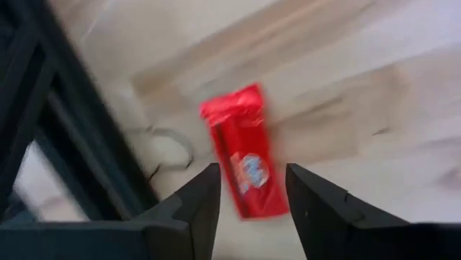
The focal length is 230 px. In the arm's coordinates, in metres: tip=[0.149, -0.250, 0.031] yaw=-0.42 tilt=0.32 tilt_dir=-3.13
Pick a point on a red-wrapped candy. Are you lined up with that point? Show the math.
Red-wrapped candy: at (244, 160)
Going straight down, the gripper lands at: (264, 143)
Error right in the image ≈ -0.011 m
Error up in the image ≈ -0.012 m
Image right, in the arm's axes = (cos(yaw), sin(yaw)) = (cos(-0.42), sin(-0.42)) = (0.913, -0.408)
Image up, in the arm's axes = (-sin(yaw), cos(yaw)) = (0.408, 0.913)
Move = error right × image right + error up × image up = -0.011 × (0.913, -0.408) + (-0.012) × (0.408, 0.913) = (-0.015, -0.006) m
New position = tip + move = (0.149, -0.250) + (-0.015, -0.006) = (0.134, -0.256) m
Distance to move = √((-0.015)² + (-0.006)²) = 0.016 m
Lined up (within 0.02 m)? 0.016 < 0.02, so yes
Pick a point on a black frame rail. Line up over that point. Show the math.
Black frame rail: at (80, 145)
Going straight down, the gripper lands at: (264, 143)
Error right in the image ≈ -0.137 m
Error up in the image ≈ -0.022 m
Image right, in the arm's axes = (cos(yaw), sin(yaw)) = (cos(-0.42), sin(-0.42)) = (0.913, -0.408)
Image up, in the arm's axes = (-sin(yaw), cos(yaw)) = (0.408, 0.913)
Move = error right × image right + error up × image up = -0.137 × (0.913, -0.408) + (-0.022) × (0.408, 0.913) = (-0.134, 0.036) m
New position = tip + move = (0.149, -0.250) + (-0.134, 0.036) = (0.015, -0.214) m
Distance to move = √((-0.134)² + 0.036²) = 0.139 m
Lined up before the move (within 0.02 m)? 0.139 ≥ 0.02, so no
